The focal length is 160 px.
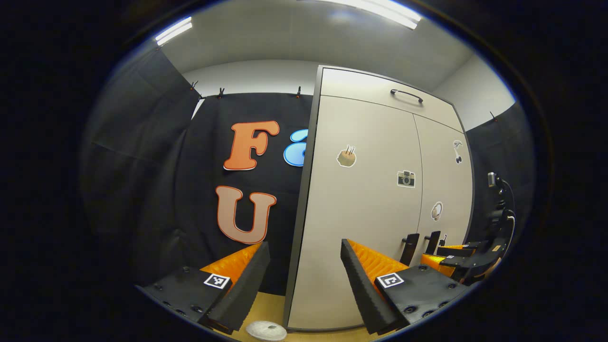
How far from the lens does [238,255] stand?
0.104 m

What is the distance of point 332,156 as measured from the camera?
0.944 ft

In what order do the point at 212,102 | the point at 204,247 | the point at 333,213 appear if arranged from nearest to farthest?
1. the point at 333,213
2. the point at 204,247
3. the point at 212,102

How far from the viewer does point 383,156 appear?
11.17 inches

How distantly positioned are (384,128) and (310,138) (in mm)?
176

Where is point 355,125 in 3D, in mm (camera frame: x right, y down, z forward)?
(112, -115, 304)

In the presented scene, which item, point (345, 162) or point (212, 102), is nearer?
point (345, 162)

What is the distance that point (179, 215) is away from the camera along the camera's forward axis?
1.853ft

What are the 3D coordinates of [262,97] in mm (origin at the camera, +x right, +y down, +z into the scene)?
(-273, -557, 853)

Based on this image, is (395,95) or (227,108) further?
(227,108)

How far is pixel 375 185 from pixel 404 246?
162 millimetres

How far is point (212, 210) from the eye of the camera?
2.126 feet

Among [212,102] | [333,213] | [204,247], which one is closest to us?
[333,213]

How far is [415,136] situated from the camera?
293 mm

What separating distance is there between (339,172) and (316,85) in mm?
270

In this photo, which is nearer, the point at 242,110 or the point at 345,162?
the point at 345,162

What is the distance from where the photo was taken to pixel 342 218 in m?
0.258

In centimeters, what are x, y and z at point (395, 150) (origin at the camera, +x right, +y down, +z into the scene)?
(19.9, -5.3, 28.6)

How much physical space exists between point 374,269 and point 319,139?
26.7cm

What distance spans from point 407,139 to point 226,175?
0.755 meters

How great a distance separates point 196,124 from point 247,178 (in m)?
0.536

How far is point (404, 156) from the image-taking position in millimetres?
282

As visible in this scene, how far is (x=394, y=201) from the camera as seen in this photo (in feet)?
0.854
